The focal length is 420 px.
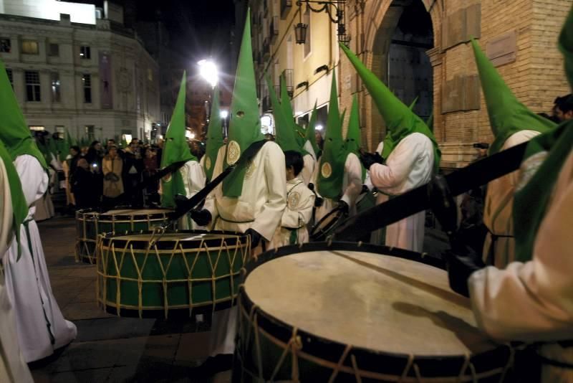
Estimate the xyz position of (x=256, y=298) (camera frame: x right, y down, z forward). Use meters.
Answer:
(-0.11, 0.39, 1.55)

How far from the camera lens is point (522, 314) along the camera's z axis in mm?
1041

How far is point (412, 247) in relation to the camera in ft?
15.8

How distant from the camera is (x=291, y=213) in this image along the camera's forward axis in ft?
13.8

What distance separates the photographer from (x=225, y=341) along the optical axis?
3.39 meters

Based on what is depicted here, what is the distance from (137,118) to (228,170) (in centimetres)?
4799

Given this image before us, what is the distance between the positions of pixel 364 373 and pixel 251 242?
1.89 metres

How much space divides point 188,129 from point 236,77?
65.3ft

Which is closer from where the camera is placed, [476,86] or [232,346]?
[232,346]

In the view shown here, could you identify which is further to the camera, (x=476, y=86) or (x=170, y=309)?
(x=476, y=86)

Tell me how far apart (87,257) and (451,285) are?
143 inches

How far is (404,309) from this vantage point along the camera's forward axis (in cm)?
152

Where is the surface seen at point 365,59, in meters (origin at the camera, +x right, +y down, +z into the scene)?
(2.25, -3.76, 12.03)

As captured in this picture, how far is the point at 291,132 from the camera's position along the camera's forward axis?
5176 millimetres

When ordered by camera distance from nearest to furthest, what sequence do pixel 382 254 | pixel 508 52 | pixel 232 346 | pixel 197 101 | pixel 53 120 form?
pixel 382 254 < pixel 232 346 < pixel 508 52 < pixel 197 101 < pixel 53 120

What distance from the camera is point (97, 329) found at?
14.0ft

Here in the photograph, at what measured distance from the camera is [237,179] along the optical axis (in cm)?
340

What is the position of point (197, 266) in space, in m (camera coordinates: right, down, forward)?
(-0.52, 0.44, 2.46)

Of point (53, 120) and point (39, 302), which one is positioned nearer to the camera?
point (39, 302)

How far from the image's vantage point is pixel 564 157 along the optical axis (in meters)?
1.16

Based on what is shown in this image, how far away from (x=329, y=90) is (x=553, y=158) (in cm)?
1384

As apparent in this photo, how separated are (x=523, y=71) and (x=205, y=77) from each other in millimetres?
13907

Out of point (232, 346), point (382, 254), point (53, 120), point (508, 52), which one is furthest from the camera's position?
point (53, 120)
